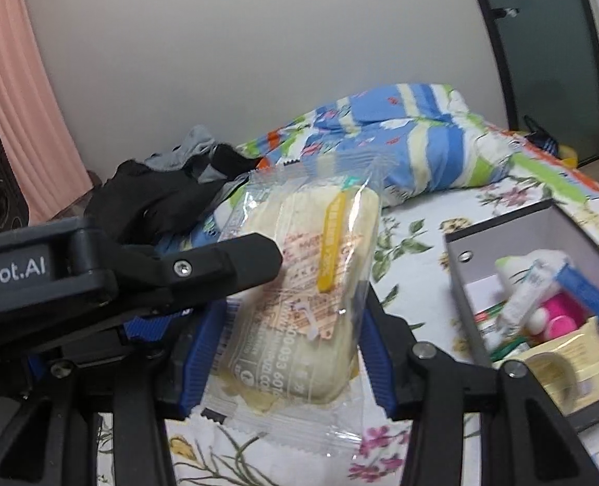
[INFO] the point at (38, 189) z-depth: 106 centimetres
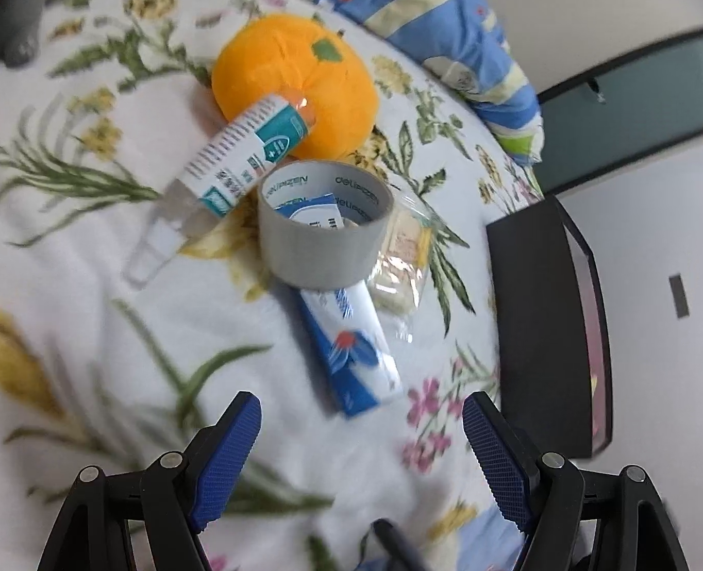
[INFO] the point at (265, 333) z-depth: 19 centimetres
